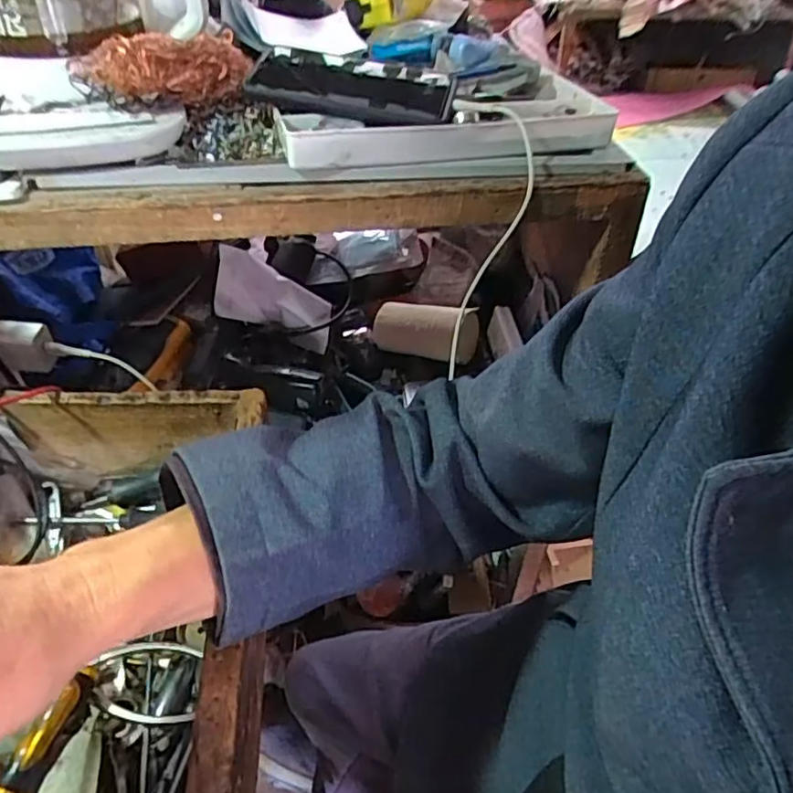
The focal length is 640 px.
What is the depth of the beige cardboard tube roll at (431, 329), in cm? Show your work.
Opposite edges: (373, 323), (478, 339)
Actual size ≈ 13.9 cm
Size in the image = √((478 - 373)² + (339 - 323)²) = 106 px
Distance = focal length · actual size / size in the image = 640 · 13.9 / 106 = 83.9 cm
